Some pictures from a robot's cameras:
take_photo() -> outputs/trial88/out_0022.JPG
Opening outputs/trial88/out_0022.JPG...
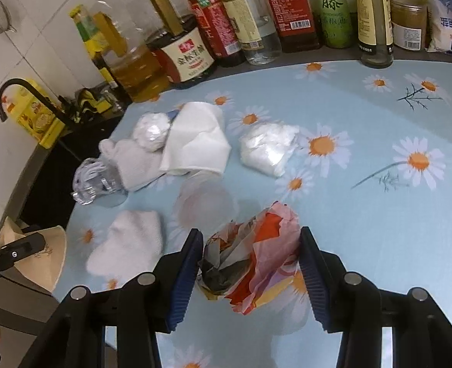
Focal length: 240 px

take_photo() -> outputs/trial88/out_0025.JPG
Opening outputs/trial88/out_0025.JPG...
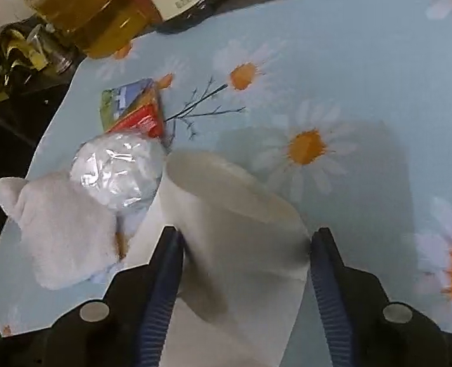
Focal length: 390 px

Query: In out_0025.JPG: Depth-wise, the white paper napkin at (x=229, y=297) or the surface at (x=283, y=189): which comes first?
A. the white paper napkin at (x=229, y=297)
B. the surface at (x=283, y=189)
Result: A.
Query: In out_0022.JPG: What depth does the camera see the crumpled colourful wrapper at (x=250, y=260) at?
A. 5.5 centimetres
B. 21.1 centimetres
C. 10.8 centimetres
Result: C.
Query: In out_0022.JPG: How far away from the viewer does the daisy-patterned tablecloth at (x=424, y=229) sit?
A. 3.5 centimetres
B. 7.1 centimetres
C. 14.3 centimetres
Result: C.
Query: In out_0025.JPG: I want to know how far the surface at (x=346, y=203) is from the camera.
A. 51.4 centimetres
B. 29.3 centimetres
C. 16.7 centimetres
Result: C.
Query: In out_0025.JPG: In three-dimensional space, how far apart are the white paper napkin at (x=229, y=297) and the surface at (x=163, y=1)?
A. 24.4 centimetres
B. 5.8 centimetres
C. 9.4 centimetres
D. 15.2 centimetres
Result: A.
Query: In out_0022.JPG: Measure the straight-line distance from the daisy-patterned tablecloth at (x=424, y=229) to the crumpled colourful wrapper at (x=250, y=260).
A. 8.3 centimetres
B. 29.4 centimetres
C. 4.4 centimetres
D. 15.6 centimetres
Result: D.
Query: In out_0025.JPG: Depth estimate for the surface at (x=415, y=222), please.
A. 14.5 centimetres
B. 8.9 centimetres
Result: A.
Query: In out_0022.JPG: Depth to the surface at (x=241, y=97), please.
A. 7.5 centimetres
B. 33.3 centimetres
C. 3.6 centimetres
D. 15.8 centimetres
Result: B.
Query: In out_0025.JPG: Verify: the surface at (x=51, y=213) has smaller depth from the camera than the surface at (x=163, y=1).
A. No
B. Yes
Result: B.
